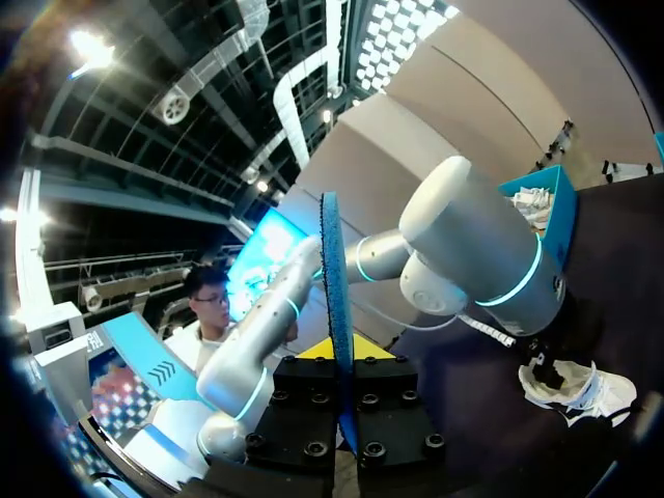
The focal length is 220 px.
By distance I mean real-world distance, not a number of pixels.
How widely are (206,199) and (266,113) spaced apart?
3.513 meters

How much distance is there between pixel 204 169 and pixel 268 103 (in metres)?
2.758

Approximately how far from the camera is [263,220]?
5.385 ft

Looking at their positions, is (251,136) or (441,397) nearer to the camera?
(441,397)

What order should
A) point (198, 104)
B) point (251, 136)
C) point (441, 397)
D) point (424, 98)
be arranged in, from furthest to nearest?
point (251, 136), point (198, 104), point (424, 98), point (441, 397)

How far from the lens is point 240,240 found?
7.518 metres

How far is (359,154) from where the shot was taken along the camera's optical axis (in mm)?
1651

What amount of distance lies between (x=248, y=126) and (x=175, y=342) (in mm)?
6091

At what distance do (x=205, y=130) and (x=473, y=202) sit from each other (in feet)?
21.962

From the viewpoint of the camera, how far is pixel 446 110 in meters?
1.656

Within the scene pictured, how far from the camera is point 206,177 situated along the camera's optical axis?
5662mm

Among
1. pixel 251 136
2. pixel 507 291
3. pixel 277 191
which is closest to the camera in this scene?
pixel 507 291

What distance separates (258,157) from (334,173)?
573.8 centimetres

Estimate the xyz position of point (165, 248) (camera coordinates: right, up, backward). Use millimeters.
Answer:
(-5760, 218, -5197)

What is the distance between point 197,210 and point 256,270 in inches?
232.81

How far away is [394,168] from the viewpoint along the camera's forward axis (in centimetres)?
163.0

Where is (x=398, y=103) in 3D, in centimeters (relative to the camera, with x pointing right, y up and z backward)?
(52.8, 153.6, -177.7)

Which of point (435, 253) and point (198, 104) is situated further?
point (198, 104)

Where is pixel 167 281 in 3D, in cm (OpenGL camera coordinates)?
(-637.2, -93.8, -582.3)

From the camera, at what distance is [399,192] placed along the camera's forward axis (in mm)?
1714

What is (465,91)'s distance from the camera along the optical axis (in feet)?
4.798

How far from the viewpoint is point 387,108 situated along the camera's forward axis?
67.23 inches
